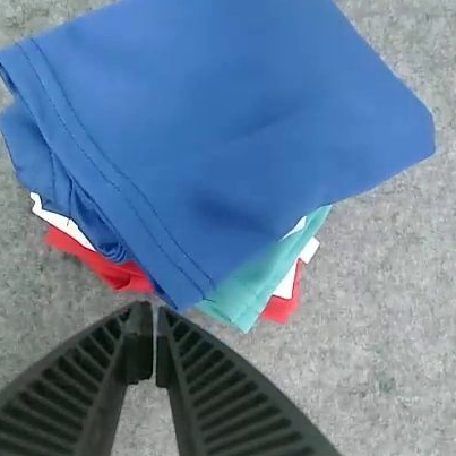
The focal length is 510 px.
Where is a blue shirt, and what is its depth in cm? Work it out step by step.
Position in the image: (209, 121)
Edges: (48, 208), (346, 19)
Span in pixels = √((346 - 48)² + (208 - 19)²) = 353 px
Physical span ≈ 17.0 cm
Depth = focal length × physical span / span in pixels = 510 × 17.0 / 353 = 24.6 cm
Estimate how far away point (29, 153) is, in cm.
22.5
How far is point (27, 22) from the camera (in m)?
0.28
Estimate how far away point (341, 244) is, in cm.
33.6
